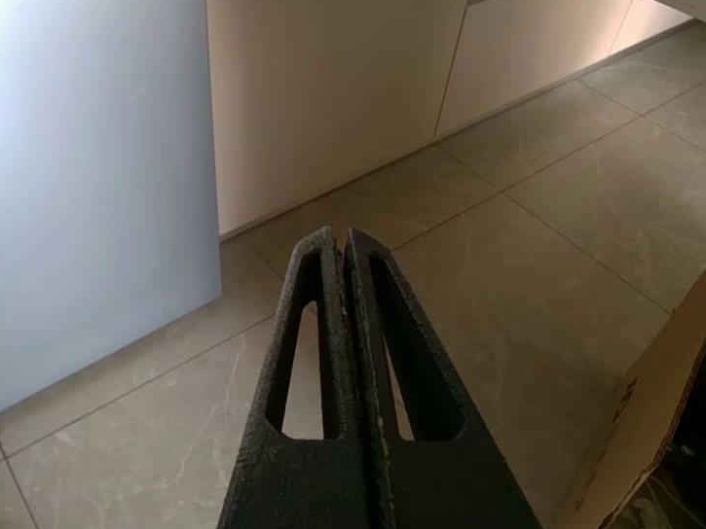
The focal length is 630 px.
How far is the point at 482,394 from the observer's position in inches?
44.11

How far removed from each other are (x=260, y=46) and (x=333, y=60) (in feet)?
0.558

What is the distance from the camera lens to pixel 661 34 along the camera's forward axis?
6.571 feet

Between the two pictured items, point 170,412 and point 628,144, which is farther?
point 628,144

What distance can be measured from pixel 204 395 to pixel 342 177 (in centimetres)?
54.1

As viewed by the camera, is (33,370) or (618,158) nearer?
(33,370)

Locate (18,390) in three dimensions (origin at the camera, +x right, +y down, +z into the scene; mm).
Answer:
(-543, 205, 961)

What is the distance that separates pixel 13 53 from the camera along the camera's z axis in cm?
64.3

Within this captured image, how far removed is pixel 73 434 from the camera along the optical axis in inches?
38.62

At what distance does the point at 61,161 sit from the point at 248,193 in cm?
43.7

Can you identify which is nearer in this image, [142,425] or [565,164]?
[142,425]

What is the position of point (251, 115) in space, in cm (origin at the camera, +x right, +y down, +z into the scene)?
(-17.2, -25.2, 104.2)

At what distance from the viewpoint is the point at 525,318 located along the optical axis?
124.8 cm

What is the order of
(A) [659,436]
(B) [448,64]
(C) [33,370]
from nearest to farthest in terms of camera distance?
(A) [659,436], (C) [33,370], (B) [448,64]

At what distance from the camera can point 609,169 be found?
158.1cm

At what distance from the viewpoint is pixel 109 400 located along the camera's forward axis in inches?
40.60

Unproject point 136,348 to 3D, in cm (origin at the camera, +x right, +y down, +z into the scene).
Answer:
(-39.5, 15.3, 110.4)

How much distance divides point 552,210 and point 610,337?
1.147 ft

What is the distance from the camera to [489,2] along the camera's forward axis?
1286mm

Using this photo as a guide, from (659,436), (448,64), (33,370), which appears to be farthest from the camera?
(448,64)

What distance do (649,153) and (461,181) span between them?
51.1cm

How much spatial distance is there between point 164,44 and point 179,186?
228 mm

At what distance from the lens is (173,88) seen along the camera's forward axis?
0.811 metres
